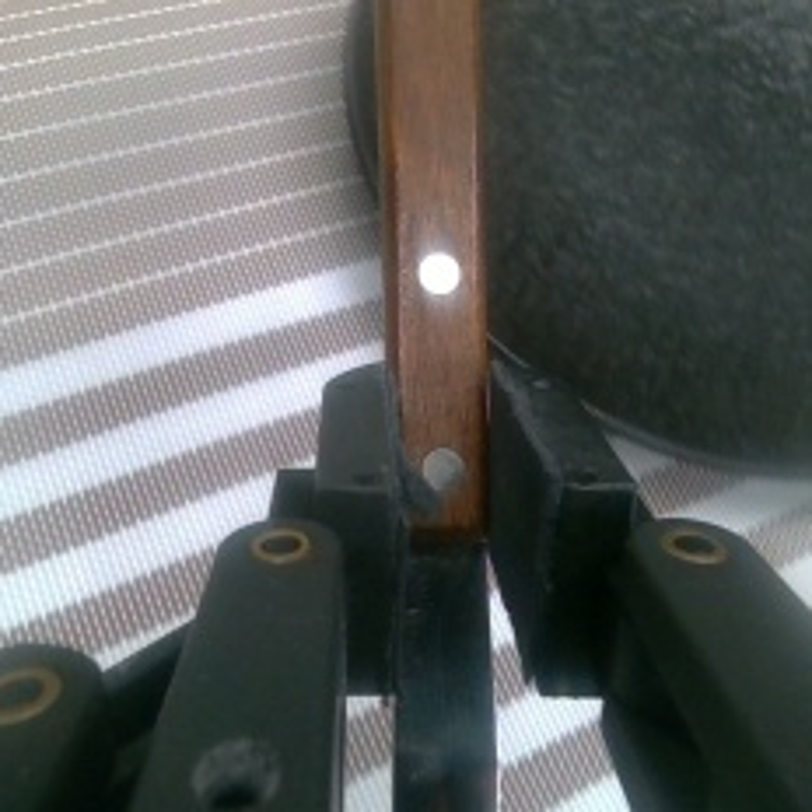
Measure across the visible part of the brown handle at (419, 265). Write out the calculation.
Physical size ≈ 1.3 cm
Edges: (384, 267), (485, 264)
Apparent size = √((485 − 384)² + (267 − 264)²) = 101 px
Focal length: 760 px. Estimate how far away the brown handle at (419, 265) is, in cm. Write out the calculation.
Depth = focal length × physical size ÷ apparent size = 760 × 1.3 ÷ 101 = 9.8 cm
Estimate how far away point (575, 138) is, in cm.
21.4
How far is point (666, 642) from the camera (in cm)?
6.5
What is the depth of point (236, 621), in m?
0.064
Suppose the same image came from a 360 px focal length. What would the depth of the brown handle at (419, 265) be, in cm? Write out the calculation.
Depth = focal length × physical size ÷ apparent size = 360 × 1.3 ÷ 101 = 4.6 cm
